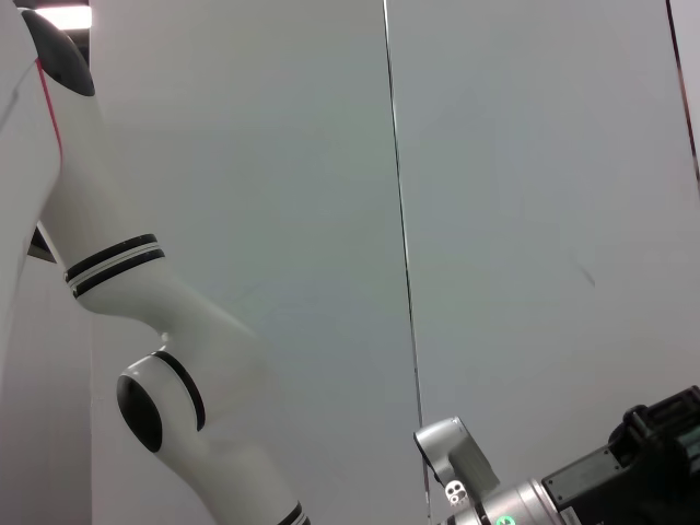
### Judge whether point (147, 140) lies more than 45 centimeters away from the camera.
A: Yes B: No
A: Yes

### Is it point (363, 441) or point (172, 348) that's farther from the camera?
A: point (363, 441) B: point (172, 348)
A: point (363, 441)

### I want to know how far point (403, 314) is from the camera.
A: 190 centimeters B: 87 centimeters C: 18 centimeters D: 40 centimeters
B: 87 centimeters

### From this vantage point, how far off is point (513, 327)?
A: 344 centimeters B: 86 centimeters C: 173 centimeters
B: 86 centimeters

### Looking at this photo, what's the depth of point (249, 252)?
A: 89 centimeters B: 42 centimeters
A: 89 centimeters

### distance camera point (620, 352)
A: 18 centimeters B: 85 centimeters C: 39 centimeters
B: 85 centimeters

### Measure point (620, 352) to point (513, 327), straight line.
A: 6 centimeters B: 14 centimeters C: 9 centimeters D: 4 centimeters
B: 14 centimeters

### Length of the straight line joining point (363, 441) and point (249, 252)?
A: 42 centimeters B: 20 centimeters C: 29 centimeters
C: 29 centimeters

